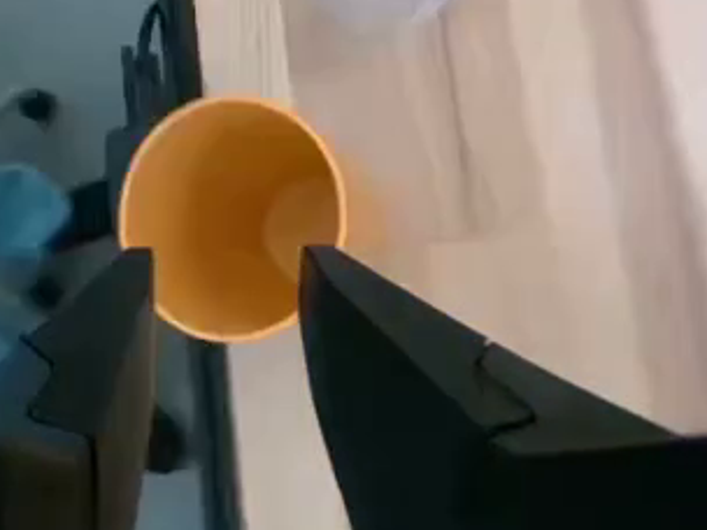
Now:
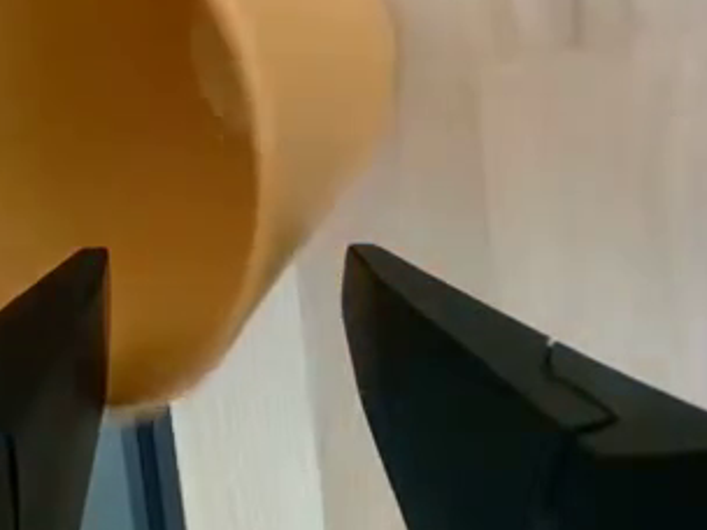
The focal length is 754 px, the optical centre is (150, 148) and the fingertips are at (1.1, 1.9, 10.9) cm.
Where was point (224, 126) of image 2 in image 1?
[284, 275]
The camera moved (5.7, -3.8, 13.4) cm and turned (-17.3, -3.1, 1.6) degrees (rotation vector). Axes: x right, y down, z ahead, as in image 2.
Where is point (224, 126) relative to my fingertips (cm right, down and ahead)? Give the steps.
In image 1: (284, 275)
Lens distortion: small
Without the rotation = (284, 275) rotated by (17.3, 3.1, -1.6) degrees = (327, 41)
Disparity in x = 327 − 224 = 103 px
Pixels from centre = 327 − 150 = 177 px
Depth = (focal length × move right − pixels from centre × move ahead) / disparity = (754 × 5.7 − 177 × 13.4) / 103 = (4297.8 − 2371.8) / 103 = 1926 / 103 = 18.7 cm
Right of the camera = (x − centre x) × depth / focal length = (224 − 150) × 18.7 / 754 = 1.8 cm
Down from the camera = (y − centre y) × depth / focal length = (126 − 148) × 18.7 / 754 = -0.5 cm
Offset = (right, down, depth) − fingertips = (1.8, -0.5, 18.7) − (1.1, 1.9, 10.9) = (0.7, -2.4, 7.8) cm
Would closing now pinch that exact spot? no
